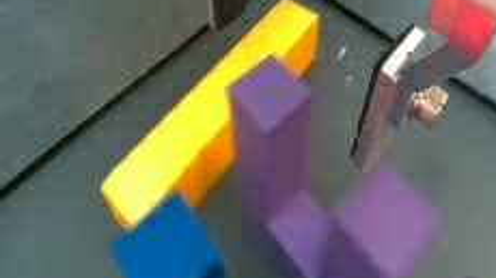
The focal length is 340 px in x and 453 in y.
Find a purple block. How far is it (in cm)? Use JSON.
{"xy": [270, 106], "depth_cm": 16.0}
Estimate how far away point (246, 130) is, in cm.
17.0
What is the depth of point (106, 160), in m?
0.270
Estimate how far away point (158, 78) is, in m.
0.314
